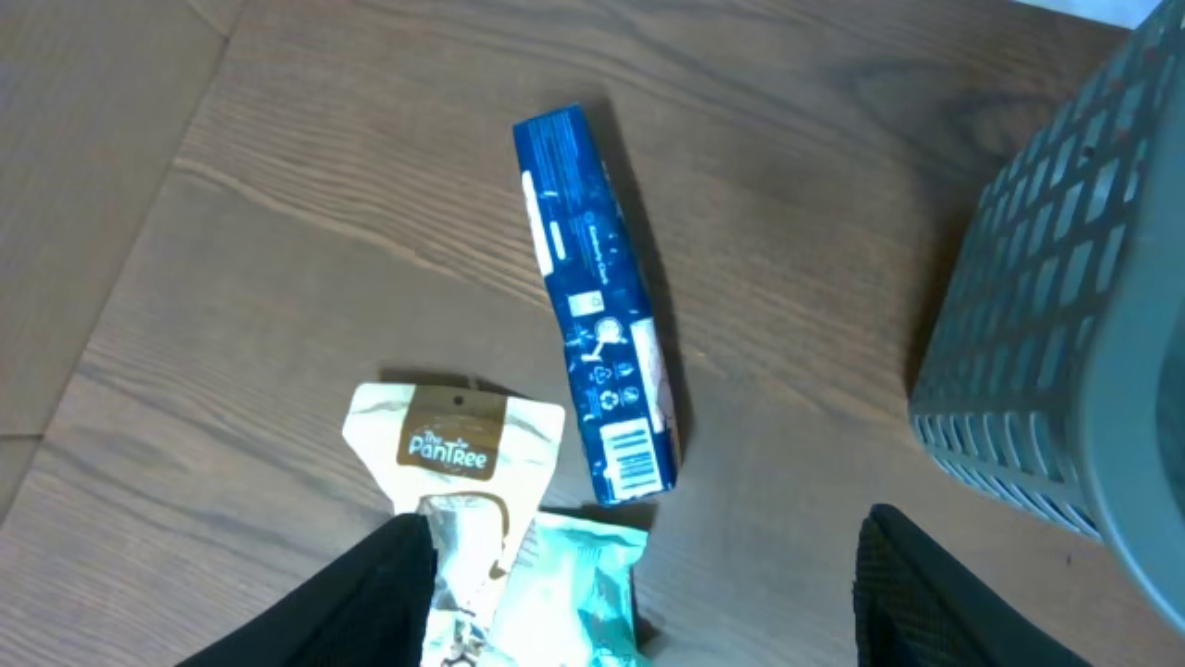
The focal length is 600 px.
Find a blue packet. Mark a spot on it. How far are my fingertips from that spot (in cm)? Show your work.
Where the fingertips would meet: pixel (589, 547), depth ≈ 9.5 cm
Blue packet: pixel (619, 382), depth ≈ 38.8 cm
Forward = object depth − fingertip depth = 38.8 − 9.5 = 29.3 cm
Right of the fingertips ≈ 1.6 cm
Down from the fingertips ≈ -0.3 cm
Total distance = √(forward² + right² + down²) = √(29.3² + 1.6² + (-0.3)²) = 29.3 cm
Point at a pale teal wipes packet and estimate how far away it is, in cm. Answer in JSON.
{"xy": [565, 610], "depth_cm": 39.8}
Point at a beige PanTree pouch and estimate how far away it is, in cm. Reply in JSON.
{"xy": [454, 445], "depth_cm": 42.5}
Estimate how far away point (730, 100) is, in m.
0.481
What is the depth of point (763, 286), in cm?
45.7
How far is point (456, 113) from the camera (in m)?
0.506
